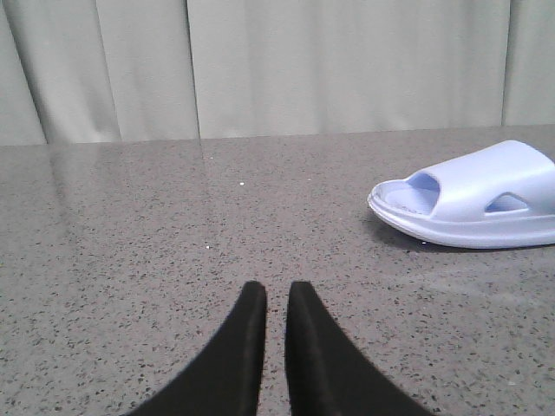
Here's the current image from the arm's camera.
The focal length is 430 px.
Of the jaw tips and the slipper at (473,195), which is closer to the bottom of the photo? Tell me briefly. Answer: The jaw tips are closer to the bottom edge than the slipper at (473,195).
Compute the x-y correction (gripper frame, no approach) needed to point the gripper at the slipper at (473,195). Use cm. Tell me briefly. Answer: It's 14cm to the right and 4cm down.
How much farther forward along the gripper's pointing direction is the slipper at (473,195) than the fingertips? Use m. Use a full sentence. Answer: The fingertips would come level with the slipper at (473,195) after a forward move of 0.18m.
